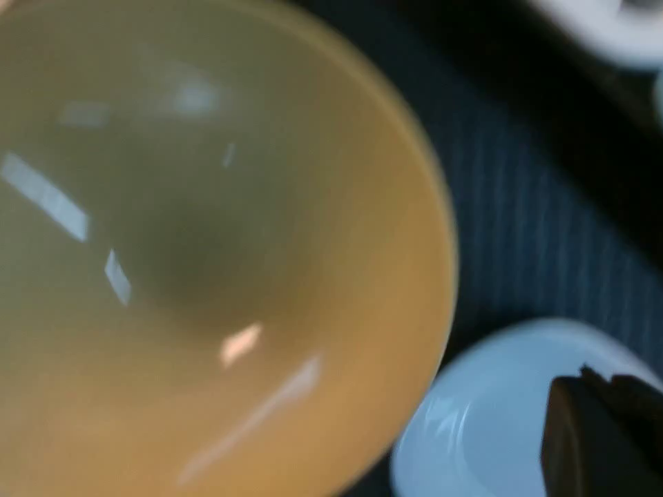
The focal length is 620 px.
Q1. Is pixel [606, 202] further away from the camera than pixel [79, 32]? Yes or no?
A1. Yes

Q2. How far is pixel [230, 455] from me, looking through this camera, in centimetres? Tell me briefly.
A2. Maybe 27.3 centimeters.

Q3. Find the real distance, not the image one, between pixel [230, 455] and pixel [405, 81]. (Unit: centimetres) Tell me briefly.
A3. I'd say 19.2 centimeters.

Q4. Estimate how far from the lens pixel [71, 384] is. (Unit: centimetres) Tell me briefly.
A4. About 29.1 centimeters.

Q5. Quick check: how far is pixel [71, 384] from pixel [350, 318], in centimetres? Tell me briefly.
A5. I get 13.0 centimeters.

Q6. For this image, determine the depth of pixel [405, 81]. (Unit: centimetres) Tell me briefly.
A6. Looks like 30.6 centimeters.

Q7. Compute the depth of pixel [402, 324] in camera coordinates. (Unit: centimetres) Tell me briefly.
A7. 26.3 centimeters or so.

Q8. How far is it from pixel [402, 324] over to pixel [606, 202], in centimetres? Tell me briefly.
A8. About 12.5 centimeters apart.

